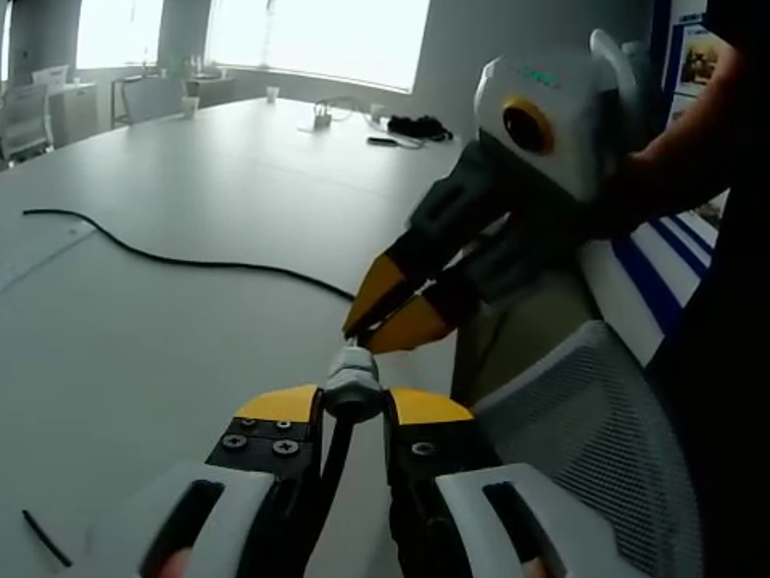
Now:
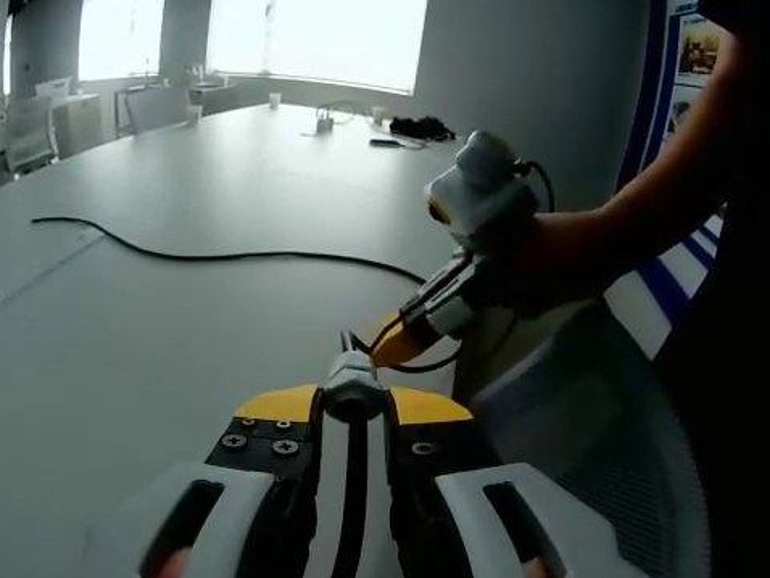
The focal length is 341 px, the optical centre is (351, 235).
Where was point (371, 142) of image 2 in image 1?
[368, 140]
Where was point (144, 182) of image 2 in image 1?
[137, 175]
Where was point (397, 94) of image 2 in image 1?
[395, 92]
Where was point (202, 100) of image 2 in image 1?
[199, 92]
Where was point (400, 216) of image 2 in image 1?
[395, 216]
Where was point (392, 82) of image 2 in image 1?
[391, 80]
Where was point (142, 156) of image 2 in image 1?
[136, 148]
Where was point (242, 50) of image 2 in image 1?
[242, 43]
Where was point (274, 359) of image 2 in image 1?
[266, 364]
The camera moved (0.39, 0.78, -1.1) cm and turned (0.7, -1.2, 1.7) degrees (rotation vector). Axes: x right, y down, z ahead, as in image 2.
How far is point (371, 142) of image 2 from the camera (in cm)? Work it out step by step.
Match in image 1: (368, 140)
Lens distortion: small
Without the rotation = (368, 140) rotated by (-0.7, 1.2, -1.7) degrees = (372, 144)
Disparity in y = 144 - 142 = 2 px, too small to triangulate
Depth by eye ~ 130.6 cm
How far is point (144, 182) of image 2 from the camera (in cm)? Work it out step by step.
Match in image 1: (137, 175)
Lens distortion: too large to triangulate
Depth by eye ~ 69.9 cm
